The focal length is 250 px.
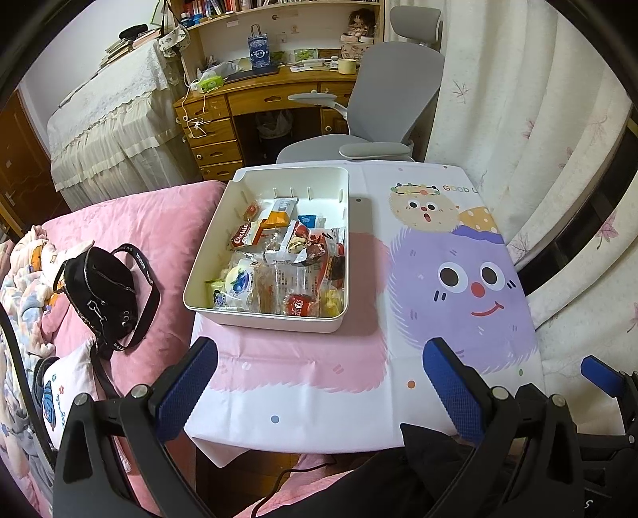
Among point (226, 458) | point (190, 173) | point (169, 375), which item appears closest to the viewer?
point (169, 375)

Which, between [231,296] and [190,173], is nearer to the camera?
[231,296]

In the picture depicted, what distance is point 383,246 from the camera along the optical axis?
0.47m

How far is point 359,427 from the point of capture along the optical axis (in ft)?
1.01

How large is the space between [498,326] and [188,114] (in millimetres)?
1633

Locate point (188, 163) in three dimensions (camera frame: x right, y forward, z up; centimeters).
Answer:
(-89.2, 140.9, 73.7)

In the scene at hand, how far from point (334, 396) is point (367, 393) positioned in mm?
50

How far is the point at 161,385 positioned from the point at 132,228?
3.118ft

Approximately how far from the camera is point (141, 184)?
134.4cm

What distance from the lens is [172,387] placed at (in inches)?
2.77

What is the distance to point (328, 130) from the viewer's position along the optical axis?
3.976 feet

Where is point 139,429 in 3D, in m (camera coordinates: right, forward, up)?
(-0.055, 0.048, -0.049)

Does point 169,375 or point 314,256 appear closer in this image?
point 169,375

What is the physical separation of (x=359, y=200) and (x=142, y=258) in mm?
697

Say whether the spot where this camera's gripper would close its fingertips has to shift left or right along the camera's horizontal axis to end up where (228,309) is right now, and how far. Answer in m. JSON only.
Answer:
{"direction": "left", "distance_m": 0.133}

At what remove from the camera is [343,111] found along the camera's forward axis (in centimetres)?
99.0

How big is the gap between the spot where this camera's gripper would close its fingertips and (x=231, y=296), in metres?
0.24

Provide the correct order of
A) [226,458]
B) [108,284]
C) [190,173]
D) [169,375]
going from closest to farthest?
[169,375], [226,458], [108,284], [190,173]

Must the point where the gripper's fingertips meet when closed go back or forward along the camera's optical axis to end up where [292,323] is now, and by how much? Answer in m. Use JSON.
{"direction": "forward", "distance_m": 0.201}

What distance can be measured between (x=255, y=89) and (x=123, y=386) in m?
1.39

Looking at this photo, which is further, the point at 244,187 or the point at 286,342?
the point at 244,187

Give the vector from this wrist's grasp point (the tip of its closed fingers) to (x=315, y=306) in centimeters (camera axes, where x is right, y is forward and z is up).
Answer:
(-0.3, 20.5, -1.5)

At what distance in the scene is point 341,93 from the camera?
100.6 centimetres

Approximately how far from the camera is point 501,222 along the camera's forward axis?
1.498ft

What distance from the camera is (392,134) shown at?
763 millimetres

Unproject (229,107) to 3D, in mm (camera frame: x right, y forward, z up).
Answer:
(-487, 1074, 898)

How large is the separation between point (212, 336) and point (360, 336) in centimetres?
25.3
